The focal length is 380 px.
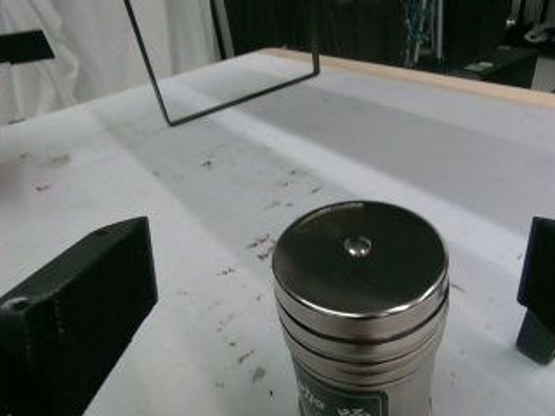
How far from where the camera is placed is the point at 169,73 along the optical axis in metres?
1.78

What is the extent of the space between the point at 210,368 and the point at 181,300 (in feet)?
0.14

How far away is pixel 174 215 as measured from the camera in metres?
0.26

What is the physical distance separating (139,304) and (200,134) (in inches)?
11.99

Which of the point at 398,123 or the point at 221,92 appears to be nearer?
the point at 398,123

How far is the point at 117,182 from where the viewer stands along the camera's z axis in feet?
1.02

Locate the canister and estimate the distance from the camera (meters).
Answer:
(359,286), 0.076 meters

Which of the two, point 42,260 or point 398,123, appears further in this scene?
point 398,123

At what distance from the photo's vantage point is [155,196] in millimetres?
281

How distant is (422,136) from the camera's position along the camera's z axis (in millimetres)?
298

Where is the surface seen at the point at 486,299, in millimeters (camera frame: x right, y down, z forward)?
(93, 41, 161)

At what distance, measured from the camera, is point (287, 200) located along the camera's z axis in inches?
9.89

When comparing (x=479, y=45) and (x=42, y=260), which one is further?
(x=479, y=45)

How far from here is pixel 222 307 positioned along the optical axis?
0.18 meters

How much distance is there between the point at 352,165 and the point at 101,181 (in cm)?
20.4

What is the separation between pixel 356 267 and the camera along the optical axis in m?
0.08

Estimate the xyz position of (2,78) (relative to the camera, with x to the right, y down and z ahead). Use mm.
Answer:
(-1038, -490, 1487)

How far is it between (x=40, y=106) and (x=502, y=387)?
1.84m
